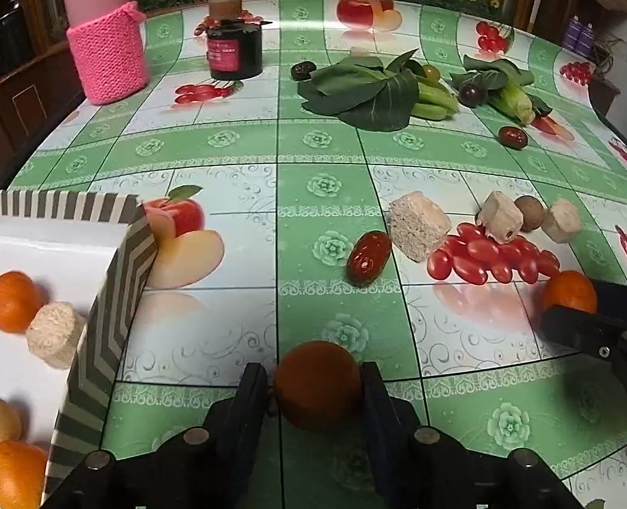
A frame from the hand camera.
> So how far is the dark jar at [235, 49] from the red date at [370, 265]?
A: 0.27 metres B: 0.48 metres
A
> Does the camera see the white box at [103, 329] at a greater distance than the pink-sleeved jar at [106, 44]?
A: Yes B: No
B
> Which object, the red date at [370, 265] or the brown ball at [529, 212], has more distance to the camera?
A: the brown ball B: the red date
A
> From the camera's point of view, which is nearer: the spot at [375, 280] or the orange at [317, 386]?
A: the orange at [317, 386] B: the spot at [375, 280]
A
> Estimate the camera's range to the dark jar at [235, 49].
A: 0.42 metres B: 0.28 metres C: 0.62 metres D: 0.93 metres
B
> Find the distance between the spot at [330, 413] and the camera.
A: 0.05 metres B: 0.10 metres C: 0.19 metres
B
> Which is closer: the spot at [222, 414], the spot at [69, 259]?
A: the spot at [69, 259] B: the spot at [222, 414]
B
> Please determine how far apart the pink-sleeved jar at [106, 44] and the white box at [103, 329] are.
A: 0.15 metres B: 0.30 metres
B
